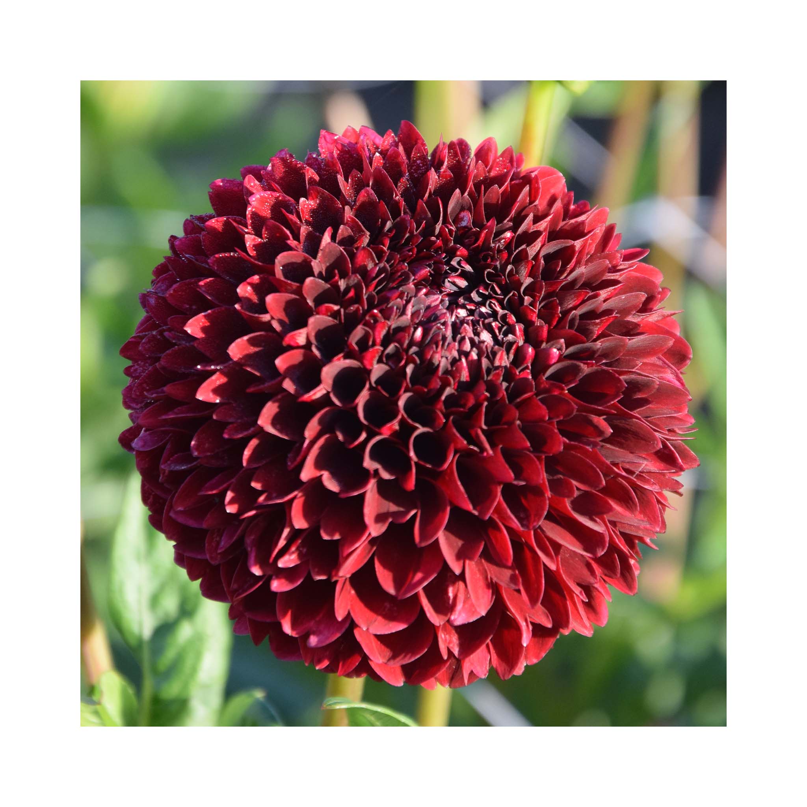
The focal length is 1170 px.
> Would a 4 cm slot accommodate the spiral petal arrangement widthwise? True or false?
False
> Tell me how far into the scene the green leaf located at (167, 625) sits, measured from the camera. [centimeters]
Roughly 22.0 cm
